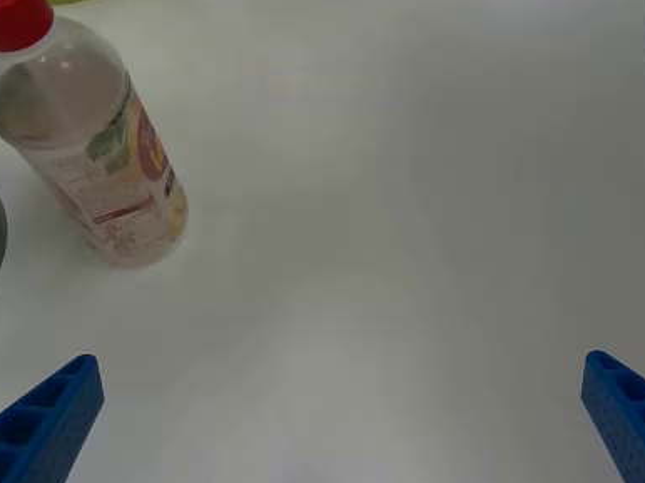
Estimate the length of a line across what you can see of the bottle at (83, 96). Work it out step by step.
Actual size ≈ 6.3 cm
Edge pixels: (18, 153), (122, 64)
Size in pixels = √((122 − 18)² + (153 − 64)²) = 137 px
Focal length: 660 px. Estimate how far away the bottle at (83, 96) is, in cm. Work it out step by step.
Distance from the camera = focal length × actual size / size in pixels = 660 × 6.3 / 137 = 30.4 cm
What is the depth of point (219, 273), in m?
0.421
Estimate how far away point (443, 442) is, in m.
0.364
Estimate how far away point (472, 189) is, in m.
0.444
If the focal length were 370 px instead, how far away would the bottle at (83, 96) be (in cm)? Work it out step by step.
Distance from the camera = focal length × actual size / size in pixels = 370 × 6.3 / 137 = 17.0 cm
